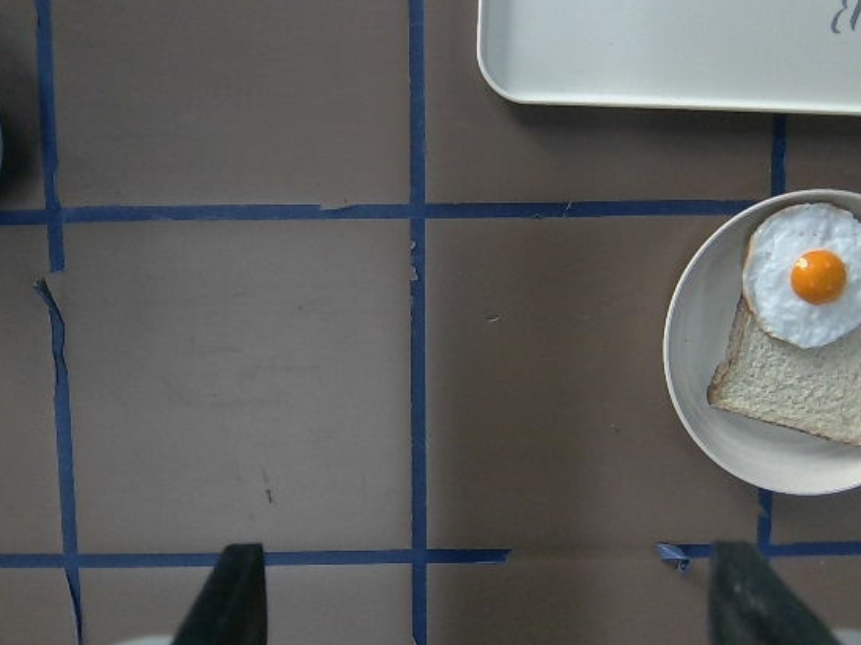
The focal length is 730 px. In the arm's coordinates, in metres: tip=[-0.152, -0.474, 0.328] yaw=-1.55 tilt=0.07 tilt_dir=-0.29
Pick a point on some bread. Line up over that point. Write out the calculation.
Bread: at (820, 390)
Going straight down, the gripper lands at: (437, 362)
Offset right in the image ≈ 0.251 m
Offset up in the image ≈ -0.022 m
Image right, in the arm's axes = (cos(yaw), sin(yaw)) = (cos(-1.55), sin(-1.55)) = (0.021, -1.000)
Image up, in the arm's axes = (-sin(yaw), cos(yaw)) = (1.000, 0.021)
Move = offset right * image right + offset up * image up = 0.251 * (0.021, -1.000) + (-0.022) * (1.000, 0.021) = (-0.017, -0.251) m
Goal = tip + move = (-0.152, -0.474) + (-0.017, -0.251) = (-0.169, -0.725) m
Length of the move = sqrt((-0.017)^2 + (-0.251)^2) = 0.252 m
Already lined up (within 0.02 m)? 0.252 >= 0.02, so no
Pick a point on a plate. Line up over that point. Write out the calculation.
Plate: at (768, 455)
Going straight down, the gripper lands at: (437, 362)
Offset right in the image ≈ 0.220 m
Offset up in the image ≈ -0.066 m
Image right, in the arm's axes = (cos(yaw), sin(yaw)) = (cos(-1.55), sin(-1.55)) = (0.021, -1.000)
Image up, in the arm's axes = (-sin(yaw), cos(yaw)) = (1.000, 0.021)
Move = offset right * image right + offset up * image up = 0.220 * (0.021, -1.000) + (-0.066) * (1.000, 0.021) = (-0.061, -0.221) m
Goal = tip + move = (-0.152, -0.474) + (-0.061, -0.221) = (-0.213, -0.695) m
Length of the move = sqrt((-0.061)^2 + (-0.221)^2) = 0.229 m
Already lined up (within 0.02 m)? 0.229 >= 0.02, so no
